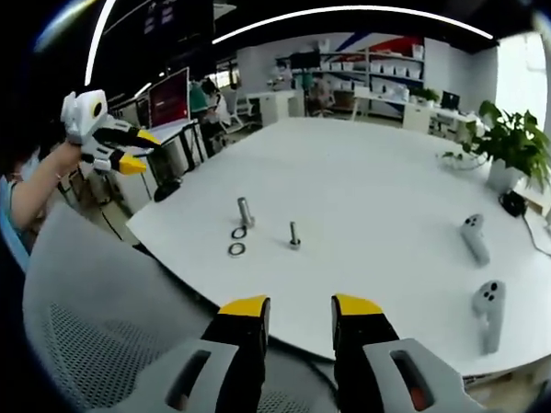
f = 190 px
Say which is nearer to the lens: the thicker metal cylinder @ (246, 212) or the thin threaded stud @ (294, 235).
thin threaded stud

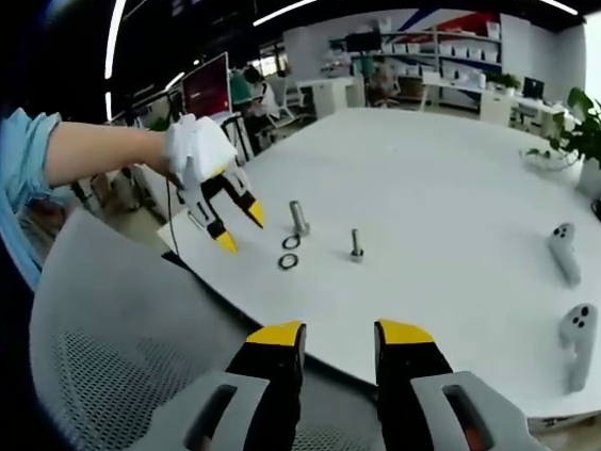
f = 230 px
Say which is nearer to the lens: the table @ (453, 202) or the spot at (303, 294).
spot at (303, 294)

